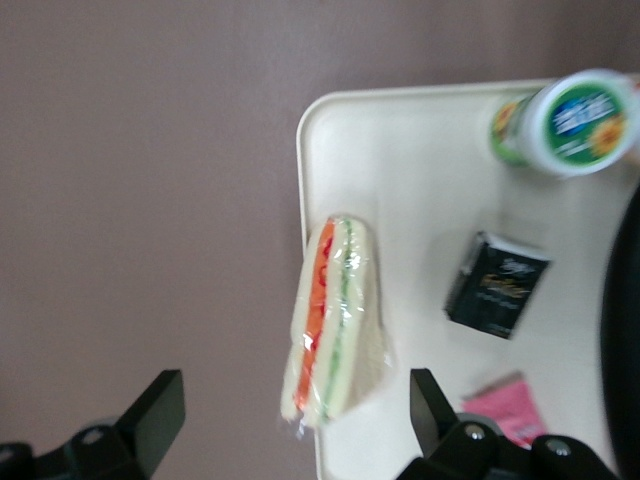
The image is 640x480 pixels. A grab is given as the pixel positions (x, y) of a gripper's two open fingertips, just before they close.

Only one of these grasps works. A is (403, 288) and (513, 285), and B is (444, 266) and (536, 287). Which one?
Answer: B

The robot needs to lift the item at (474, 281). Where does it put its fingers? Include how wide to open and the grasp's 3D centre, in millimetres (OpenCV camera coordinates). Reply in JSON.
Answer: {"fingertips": [[472, 330], [518, 231]], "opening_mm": 90, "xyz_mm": [138, 34, 312]}

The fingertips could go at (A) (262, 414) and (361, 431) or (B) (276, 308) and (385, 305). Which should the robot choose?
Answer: B

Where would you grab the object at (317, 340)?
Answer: [[279, 321], [382, 313]]

